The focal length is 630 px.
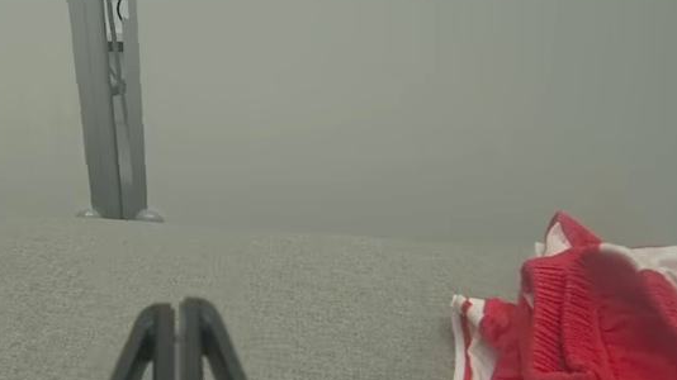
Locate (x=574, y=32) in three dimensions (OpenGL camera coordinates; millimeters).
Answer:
(212, 145, -679)

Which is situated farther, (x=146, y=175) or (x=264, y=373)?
(x=146, y=175)

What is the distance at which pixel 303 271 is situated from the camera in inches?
14.81

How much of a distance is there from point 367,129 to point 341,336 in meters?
0.420

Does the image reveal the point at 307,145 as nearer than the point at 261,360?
No

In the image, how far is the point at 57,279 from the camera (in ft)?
1.093

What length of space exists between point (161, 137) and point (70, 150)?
11.3cm

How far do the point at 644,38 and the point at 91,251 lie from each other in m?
0.554

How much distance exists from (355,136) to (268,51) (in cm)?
13.1

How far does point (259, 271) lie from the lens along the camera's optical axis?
14.58 inches

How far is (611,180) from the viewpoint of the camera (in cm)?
73.2

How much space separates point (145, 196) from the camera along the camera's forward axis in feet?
2.413

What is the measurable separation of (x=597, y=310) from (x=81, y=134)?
59.2 centimetres

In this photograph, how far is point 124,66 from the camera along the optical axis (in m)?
0.676

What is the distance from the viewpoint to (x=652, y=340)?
0.815 feet

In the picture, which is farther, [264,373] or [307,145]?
[307,145]

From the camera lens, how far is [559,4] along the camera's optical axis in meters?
0.669

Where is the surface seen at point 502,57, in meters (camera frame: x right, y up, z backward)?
(0.151, 0.126, -0.685)

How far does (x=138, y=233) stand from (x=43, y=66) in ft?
1.175

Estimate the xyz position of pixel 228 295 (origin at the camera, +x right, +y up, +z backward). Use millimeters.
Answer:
(-59, -58, -337)

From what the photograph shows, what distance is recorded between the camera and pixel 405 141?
0.713m
